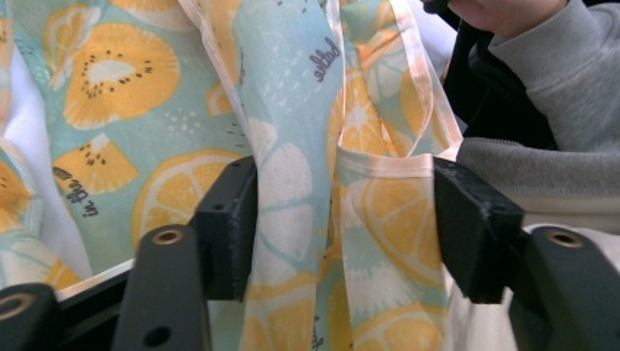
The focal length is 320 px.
The surface at (571,164) and the surface at (506,135): which is further from the camera?
the surface at (506,135)
depth check: the surface at (464,148) vs the grey sleeve @ (563,66), which is farther
the surface at (464,148)
Which has the larger depth value, the surface at (610,192) or the surface at (528,170)?
the surface at (528,170)
How far is the grey sleeve @ (563,66) away from the surface at (486,158) (millimetres)?
approximately 108 millimetres
Estimate the distance from the camera to the surface at (486,158). Measure in millimetres.
approximately 348 millimetres
